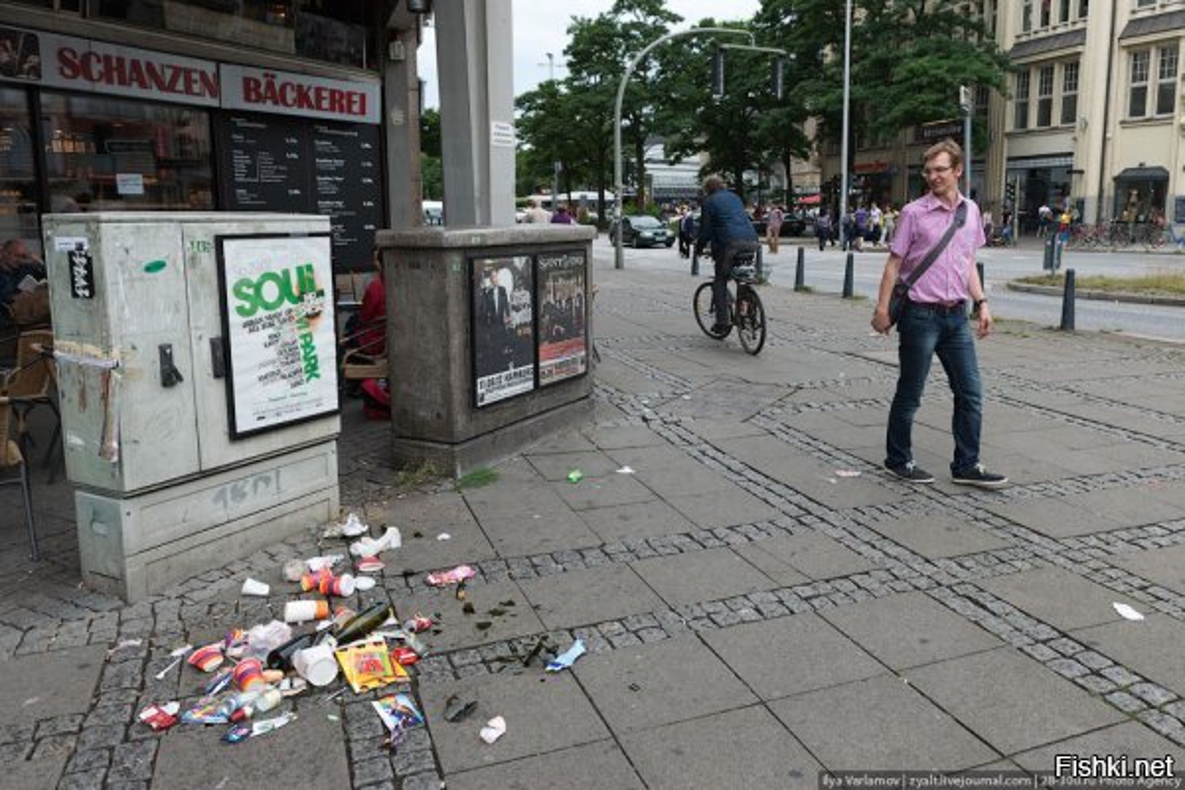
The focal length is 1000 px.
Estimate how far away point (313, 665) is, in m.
3.514
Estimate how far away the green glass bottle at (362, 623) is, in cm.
385.0
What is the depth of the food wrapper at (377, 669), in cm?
355.7
